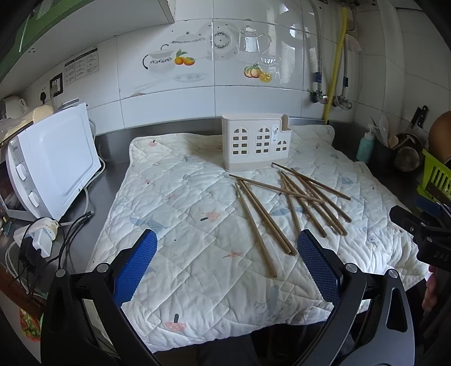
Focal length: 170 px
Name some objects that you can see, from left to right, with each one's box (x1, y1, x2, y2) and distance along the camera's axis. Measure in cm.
white quilted mat: [87, 126, 428, 352], 21.3 cm
white plastic basket: [222, 113, 291, 171], 43.3 cm
wooden chopstick: [235, 183, 277, 278], 23.8 cm
wooden chopstick: [238, 180, 296, 255], 26.1 cm
wooden chopstick: [279, 171, 301, 238], 29.2 cm
wooden chopstick: [280, 172, 327, 238], 28.3 cm
wooden chopstick: [297, 177, 348, 236], 28.0 cm

